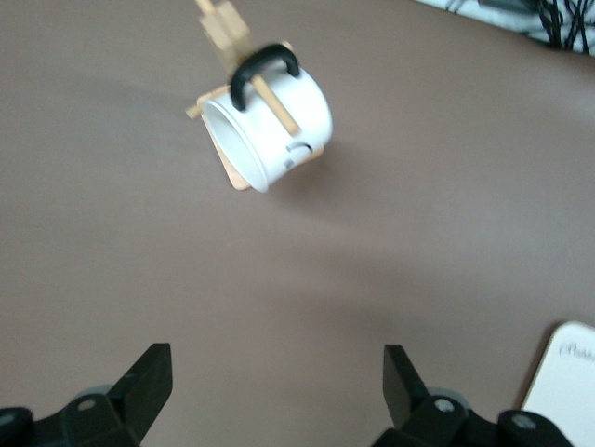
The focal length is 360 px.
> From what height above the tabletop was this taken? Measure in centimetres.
About 60 centimeters
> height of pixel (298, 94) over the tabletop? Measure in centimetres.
About 29 centimeters
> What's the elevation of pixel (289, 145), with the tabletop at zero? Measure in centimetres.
About 29 centimeters
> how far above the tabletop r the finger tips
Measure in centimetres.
About 44 centimeters
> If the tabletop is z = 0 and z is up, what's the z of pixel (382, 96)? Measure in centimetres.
About 0 centimeters
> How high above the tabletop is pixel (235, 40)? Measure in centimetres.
About 34 centimeters
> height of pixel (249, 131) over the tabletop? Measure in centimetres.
About 30 centimeters
